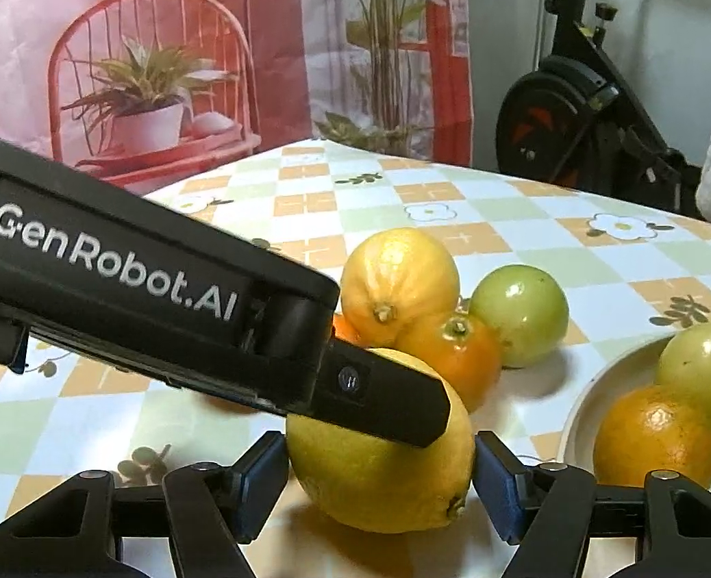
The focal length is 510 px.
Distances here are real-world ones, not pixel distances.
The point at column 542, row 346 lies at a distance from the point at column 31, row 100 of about 99.3 cm.
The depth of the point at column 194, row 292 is 6.3 cm.
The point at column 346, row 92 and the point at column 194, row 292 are 105.4 cm apart.
